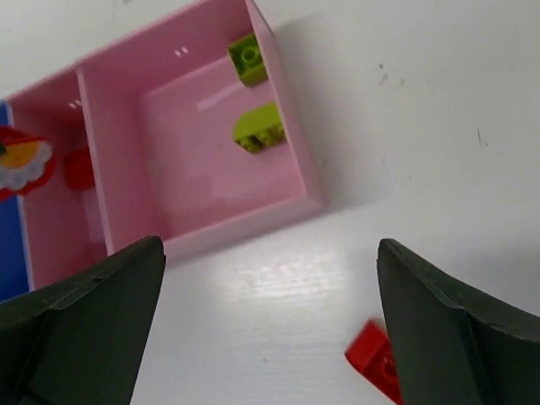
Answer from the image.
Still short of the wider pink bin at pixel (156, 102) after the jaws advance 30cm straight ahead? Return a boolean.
False
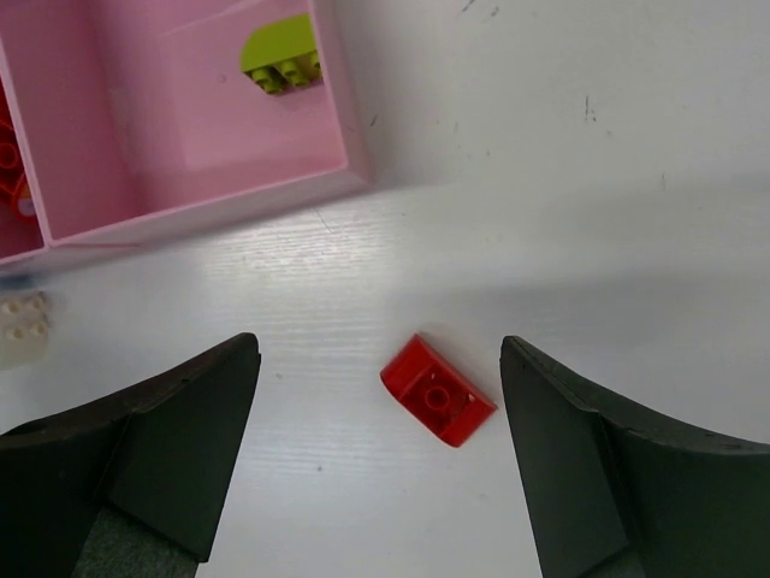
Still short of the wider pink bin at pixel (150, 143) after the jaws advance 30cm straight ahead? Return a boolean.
False
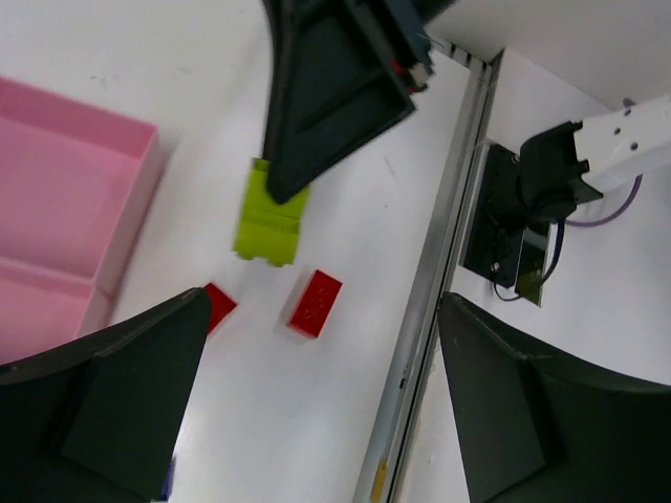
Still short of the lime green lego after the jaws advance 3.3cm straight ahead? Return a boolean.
True
